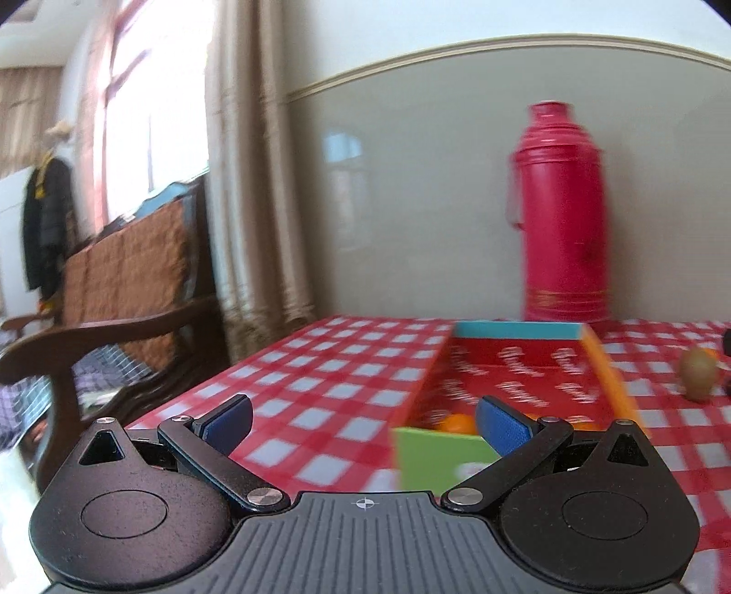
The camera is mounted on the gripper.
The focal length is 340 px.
Can you tell how far pixel x=149, y=176 is from the camera?
approx. 118.0 cm

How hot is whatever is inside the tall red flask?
Can't tell from the photo.

How far off is pixel x=197, y=464 from whoever took this picture?
approx. 6.9 cm

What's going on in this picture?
A gripper's two dark jaws reach toward a table with a red and white checked cloth, where an open multicolored box sits in front of a tall red container.

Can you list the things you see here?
Gripper, table, checked cloth, open box, red flask, brown oval fruit, wooden seat, curtains, window, hanging dark clothing.

Please report the distance between the lens and pixel x=190, y=315.
approx. 70.9 cm

depth of the point at x=114, y=338
approx. 53.0 cm

